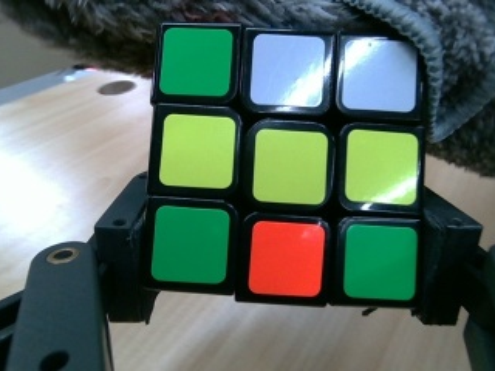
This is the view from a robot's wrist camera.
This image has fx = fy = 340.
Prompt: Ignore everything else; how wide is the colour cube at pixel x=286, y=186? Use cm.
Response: About 6.2 cm

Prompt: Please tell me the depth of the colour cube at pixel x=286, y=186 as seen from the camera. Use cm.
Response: About 7.6 cm

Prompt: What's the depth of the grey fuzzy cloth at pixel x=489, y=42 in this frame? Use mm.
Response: About 88 mm

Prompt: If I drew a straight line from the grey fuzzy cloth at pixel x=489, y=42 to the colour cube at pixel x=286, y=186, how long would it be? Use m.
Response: About 0.069 m

